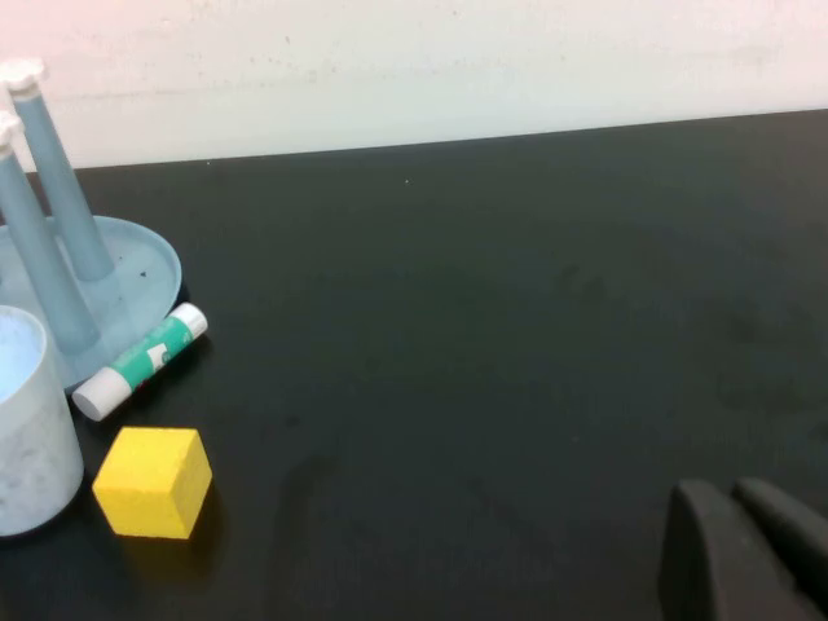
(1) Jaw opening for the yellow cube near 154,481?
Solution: Probably around 4.3 cm.
